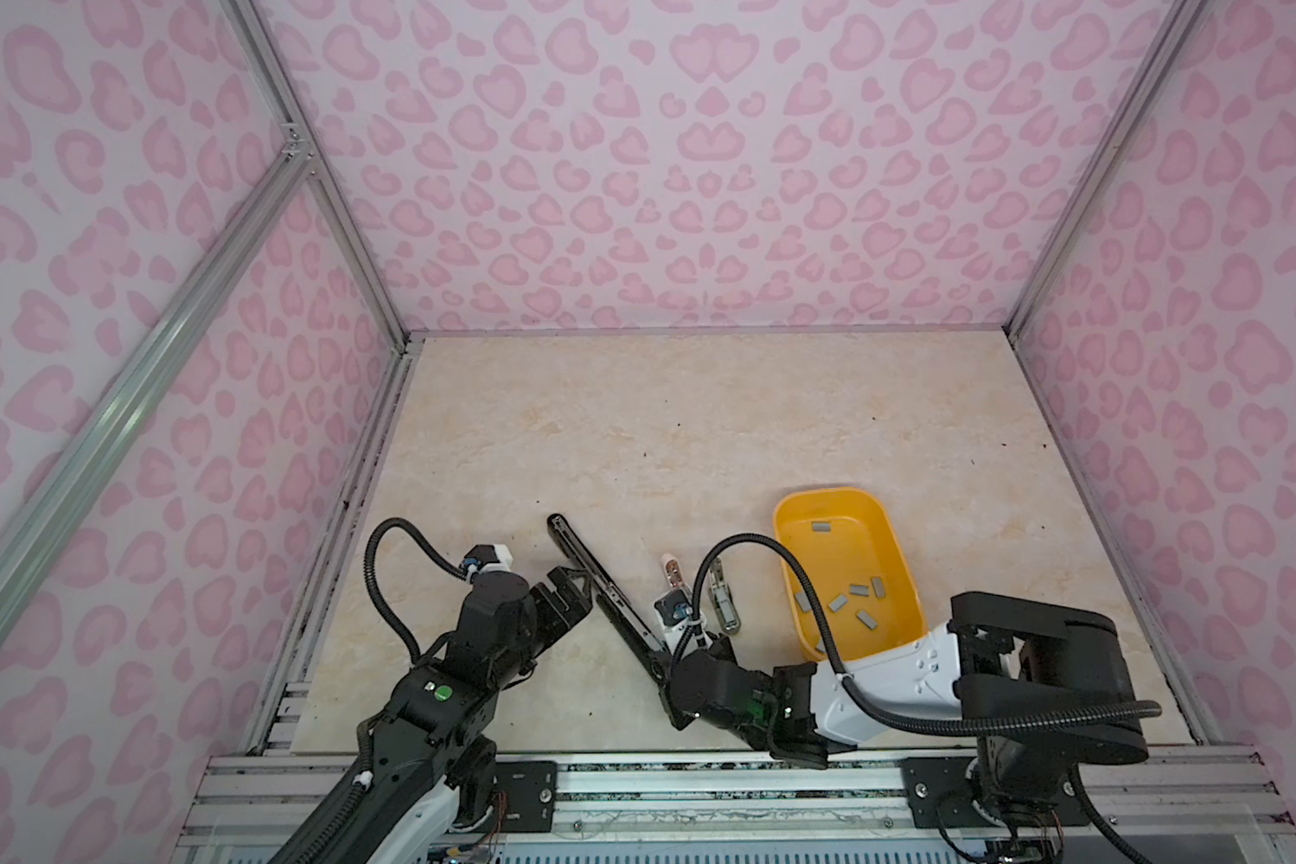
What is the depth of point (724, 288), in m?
1.20
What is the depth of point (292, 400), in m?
0.96
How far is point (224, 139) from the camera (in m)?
0.81
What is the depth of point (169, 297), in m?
0.73
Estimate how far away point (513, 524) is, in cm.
97.7
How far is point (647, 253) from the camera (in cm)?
114.0
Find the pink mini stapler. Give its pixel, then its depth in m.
(669, 563), 0.869 m
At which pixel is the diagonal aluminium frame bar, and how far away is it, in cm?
(173, 330), 69.2 cm
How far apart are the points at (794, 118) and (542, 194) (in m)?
0.41
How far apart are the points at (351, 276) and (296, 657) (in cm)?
60.9
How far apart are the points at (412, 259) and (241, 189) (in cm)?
31.6
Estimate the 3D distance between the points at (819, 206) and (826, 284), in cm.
16.5
